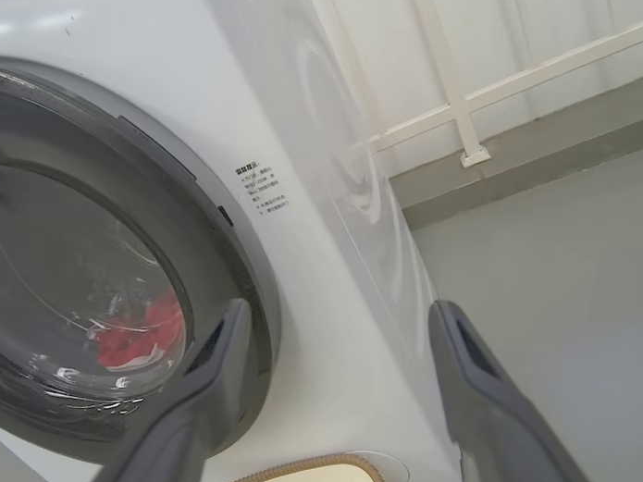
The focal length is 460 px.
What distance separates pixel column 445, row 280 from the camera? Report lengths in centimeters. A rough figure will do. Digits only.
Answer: 92
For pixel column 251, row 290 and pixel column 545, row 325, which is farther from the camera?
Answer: pixel column 545, row 325
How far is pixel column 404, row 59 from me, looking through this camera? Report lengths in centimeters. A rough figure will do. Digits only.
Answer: 107
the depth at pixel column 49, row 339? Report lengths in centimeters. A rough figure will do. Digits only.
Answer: 57
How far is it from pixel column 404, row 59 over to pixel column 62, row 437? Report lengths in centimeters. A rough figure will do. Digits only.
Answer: 99
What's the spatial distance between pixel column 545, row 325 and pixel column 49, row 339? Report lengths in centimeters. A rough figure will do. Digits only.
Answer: 71
